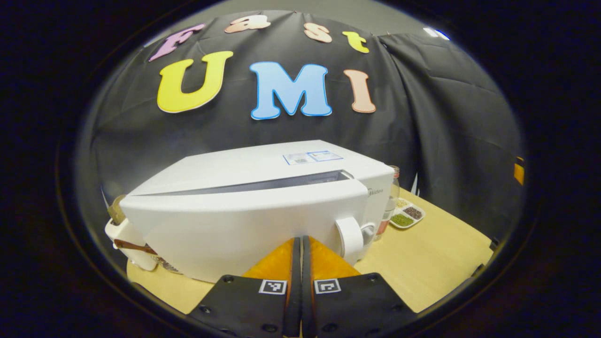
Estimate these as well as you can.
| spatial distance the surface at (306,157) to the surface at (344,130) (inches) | 20.0 |
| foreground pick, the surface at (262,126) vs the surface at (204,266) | surface at (204,266) |
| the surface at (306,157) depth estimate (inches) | 9.7 |
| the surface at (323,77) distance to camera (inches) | 23.1 |
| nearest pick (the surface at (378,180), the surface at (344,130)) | surface at (378,180) |
